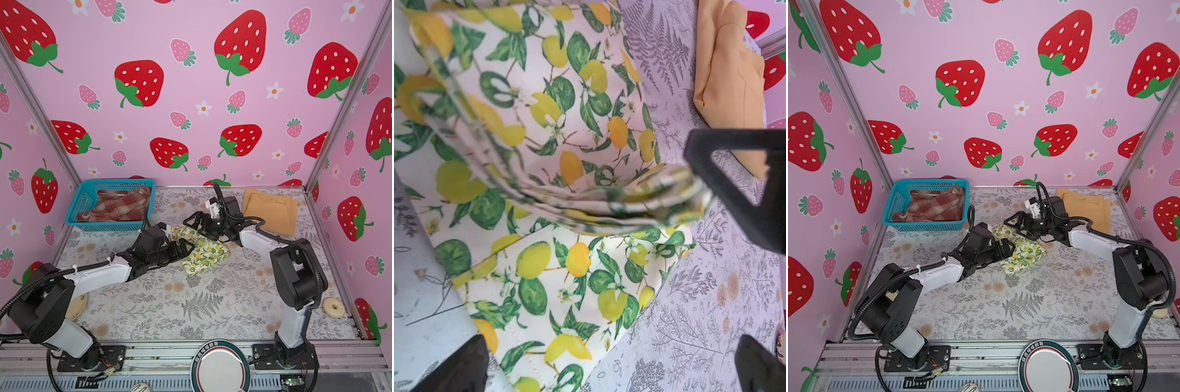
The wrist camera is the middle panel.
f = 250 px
> How far ahead of the fingertips is the mustard-yellow skirt at (729, 74), measured along the gripper's pointing direction? Roughly is fine. Answer in a sentence.
It's 32 centimetres.
> In this wrist-cam shot, is the lemon skirt at (555, 121) on the left or the right side of the fingers? Tell me briefly.
Left.
> What's the approach-axis offset to the lemon skirt at (555, 121) from the fingertips? Roughly is fine. Answer in a sentence.
It's 11 centimetres.
> How far should the fingers shift up or down, in the wrist frame, to be in line with the lemon skirt at (555, 121)? Roughly is fine. Tell me briefly.
Looks like 6 centimetres up.
> what's the side-to-side gap from the fingers to the mustard-yellow skirt at (729, 74)
Roughly is fine. Tell me briefly.
16 centimetres to the right or so.
